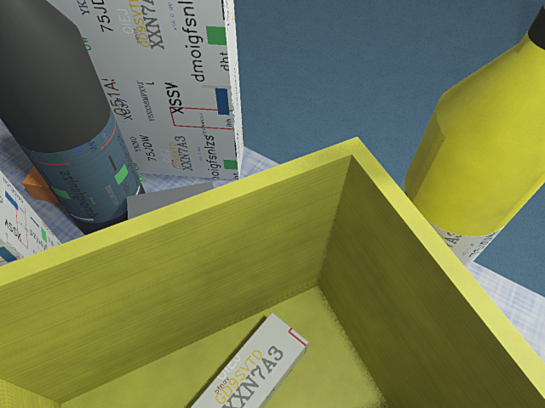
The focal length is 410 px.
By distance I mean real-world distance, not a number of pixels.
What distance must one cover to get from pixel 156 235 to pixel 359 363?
264 mm

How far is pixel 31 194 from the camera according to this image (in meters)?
0.51

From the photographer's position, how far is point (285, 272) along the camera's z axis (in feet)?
1.25

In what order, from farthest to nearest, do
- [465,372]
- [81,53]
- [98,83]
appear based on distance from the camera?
[98,83], [81,53], [465,372]

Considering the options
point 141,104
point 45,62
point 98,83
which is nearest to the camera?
point 45,62

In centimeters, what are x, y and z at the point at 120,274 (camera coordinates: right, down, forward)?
(-9.7, 4.5, 26.1)

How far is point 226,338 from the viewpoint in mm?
419

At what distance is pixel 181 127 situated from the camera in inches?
18.42

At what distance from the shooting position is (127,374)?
0.40 metres

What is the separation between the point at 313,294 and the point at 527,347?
259 mm

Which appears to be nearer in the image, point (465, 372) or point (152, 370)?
point (465, 372)

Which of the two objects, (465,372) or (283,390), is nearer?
(465,372)

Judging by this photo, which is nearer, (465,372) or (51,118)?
(465,372)

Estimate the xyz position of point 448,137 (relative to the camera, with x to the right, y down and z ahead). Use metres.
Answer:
(0.115, -0.044, 0.267)

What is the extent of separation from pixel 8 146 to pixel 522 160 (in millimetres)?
612

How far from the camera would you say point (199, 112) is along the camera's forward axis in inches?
17.58

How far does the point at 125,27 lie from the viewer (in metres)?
0.37

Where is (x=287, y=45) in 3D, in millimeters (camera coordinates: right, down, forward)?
(82, -872, 2246)

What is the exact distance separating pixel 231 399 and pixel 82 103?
11.05 inches

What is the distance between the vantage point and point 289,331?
386 mm

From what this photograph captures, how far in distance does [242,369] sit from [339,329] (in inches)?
4.52

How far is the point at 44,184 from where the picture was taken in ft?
1.61

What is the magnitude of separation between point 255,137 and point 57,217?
1.39 meters
